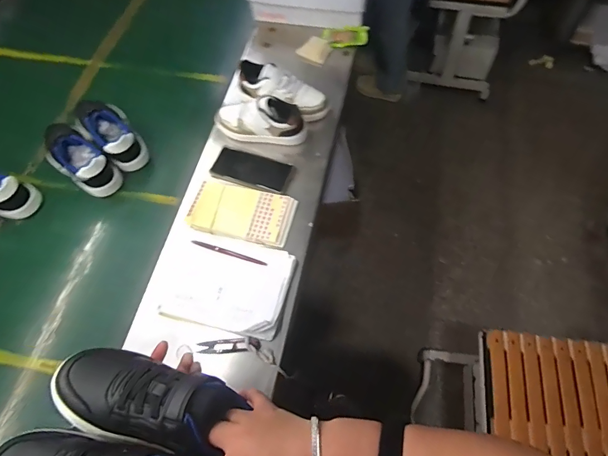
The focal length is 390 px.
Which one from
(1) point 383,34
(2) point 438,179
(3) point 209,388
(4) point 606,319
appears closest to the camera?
(3) point 209,388

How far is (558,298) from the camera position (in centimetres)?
128.1

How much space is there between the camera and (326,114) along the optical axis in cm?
83.7

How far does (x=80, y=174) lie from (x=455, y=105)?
4.861ft

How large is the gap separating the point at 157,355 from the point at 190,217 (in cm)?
32.0

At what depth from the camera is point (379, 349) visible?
4.107 feet

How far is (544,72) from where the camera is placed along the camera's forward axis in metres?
1.727

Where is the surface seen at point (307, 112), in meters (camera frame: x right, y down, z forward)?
(0.011, -0.243, 0.807)

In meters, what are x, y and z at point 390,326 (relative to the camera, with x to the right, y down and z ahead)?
(0.293, 0.328, 1.282)

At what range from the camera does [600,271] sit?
127.7 cm

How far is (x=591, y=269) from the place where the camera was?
4.284 ft

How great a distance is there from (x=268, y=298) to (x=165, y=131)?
55.6 cm

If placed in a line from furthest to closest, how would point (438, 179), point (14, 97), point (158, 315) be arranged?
point (438, 179), point (14, 97), point (158, 315)

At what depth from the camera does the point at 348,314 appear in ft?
4.235

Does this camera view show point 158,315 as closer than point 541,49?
Yes

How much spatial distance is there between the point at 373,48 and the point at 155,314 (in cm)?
127.7

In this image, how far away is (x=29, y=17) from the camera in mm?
1106

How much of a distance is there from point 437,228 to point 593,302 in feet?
1.856

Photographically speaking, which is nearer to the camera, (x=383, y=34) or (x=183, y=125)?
(x=183, y=125)

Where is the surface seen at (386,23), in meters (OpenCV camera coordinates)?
(0.305, -0.749, 1.375)

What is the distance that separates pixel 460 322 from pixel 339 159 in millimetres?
704

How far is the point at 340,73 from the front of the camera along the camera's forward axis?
90.9 centimetres

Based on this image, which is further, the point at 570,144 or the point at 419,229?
the point at 570,144
